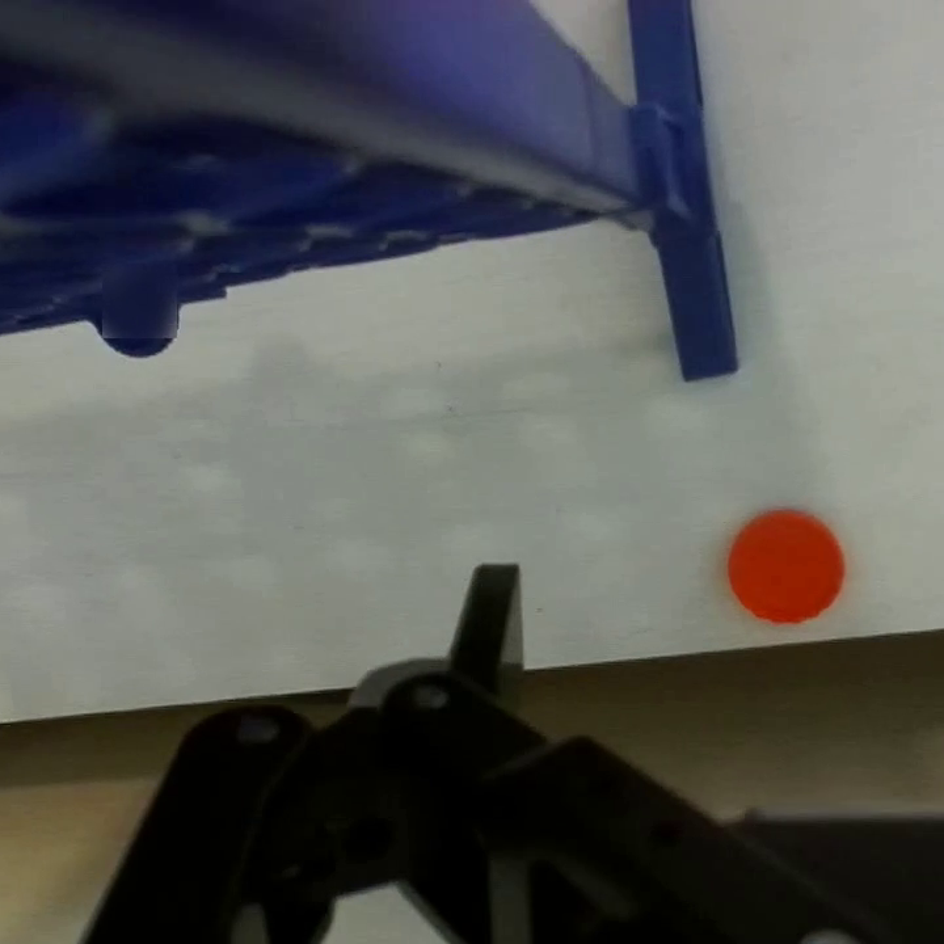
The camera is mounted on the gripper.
Question: gripper aperture needed for the disc? Round it.
Answer: 0.03 m.

Question: distance camera the disc
Round it.
Answer: 0.27 m.

